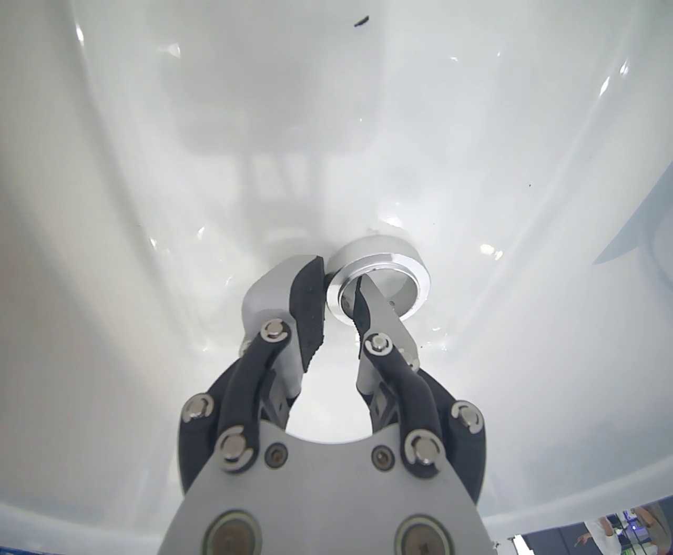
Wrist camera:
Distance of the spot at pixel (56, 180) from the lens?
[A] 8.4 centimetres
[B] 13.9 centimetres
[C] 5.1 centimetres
[A] 8.4 centimetres
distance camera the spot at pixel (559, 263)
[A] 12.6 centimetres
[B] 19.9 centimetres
[A] 12.6 centimetres
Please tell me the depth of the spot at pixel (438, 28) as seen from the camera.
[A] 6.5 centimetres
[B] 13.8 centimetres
[A] 6.5 centimetres
